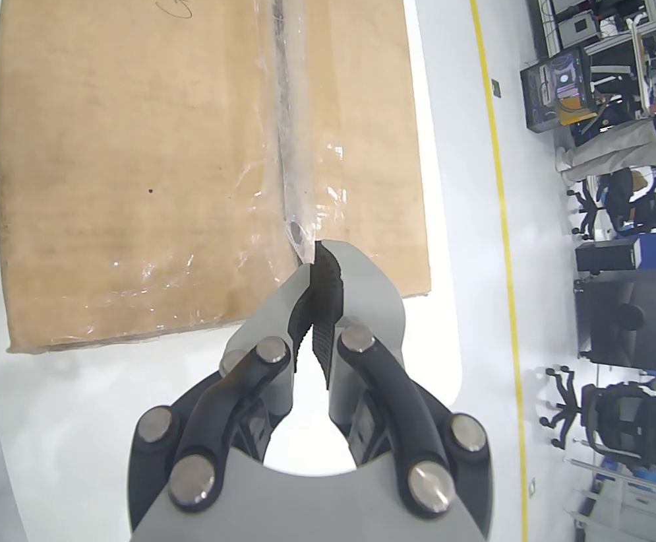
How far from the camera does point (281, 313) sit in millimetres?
104

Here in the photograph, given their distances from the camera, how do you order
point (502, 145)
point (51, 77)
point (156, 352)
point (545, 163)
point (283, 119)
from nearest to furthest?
1. point (51, 77)
2. point (283, 119)
3. point (156, 352)
4. point (502, 145)
5. point (545, 163)

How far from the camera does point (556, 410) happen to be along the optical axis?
2628 millimetres

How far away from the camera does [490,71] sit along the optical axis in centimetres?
208.7

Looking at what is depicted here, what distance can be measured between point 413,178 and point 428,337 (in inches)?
13.45

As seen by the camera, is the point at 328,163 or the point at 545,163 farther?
the point at 545,163

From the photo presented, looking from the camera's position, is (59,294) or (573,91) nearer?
(59,294)

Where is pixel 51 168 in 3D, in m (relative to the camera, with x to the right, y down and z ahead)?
(-0.108, -0.040, 0.114)

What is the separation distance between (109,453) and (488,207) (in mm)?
2158

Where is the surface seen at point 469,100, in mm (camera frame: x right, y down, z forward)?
(855, -1035, 1887)

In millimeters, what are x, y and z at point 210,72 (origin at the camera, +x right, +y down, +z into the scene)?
(-60, -100, 153)

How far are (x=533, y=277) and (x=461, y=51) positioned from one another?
1.66m

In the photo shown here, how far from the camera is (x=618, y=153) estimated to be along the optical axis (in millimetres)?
2697

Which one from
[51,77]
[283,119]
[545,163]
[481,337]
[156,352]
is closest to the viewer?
[51,77]

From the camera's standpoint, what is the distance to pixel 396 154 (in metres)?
0.23

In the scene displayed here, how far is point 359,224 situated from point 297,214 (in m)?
0.05

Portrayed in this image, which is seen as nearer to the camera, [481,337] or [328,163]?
[328,163]

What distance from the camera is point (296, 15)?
0.19 m

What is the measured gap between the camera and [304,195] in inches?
7.21

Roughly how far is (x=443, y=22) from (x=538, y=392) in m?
2.64

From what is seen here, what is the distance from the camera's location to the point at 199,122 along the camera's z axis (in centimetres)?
14.9

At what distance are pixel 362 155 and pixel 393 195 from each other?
0.04 metres

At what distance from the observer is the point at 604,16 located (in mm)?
2560
